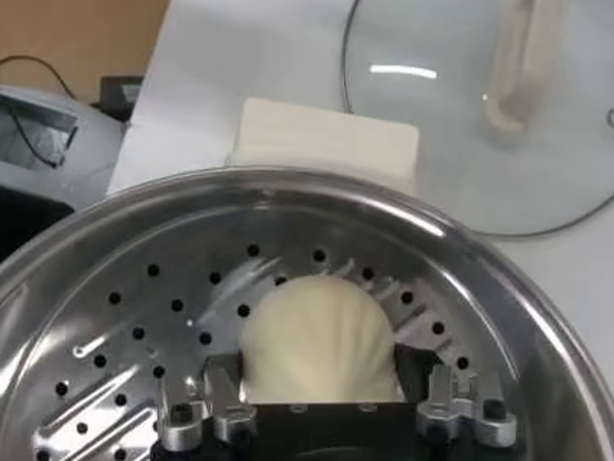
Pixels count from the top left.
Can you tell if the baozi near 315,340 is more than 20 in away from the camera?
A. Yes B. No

B. No

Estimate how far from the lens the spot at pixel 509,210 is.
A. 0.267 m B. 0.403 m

B. 0.403 m

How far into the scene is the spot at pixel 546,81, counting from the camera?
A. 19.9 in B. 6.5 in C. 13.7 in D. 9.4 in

C. 13.7 in

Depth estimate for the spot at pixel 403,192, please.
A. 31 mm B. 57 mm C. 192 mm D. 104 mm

C. 192 mm

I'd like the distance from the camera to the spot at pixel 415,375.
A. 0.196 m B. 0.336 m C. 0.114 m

A. 0.196 m

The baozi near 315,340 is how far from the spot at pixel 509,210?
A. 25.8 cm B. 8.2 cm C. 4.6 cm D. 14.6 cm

A. 25.8 cm

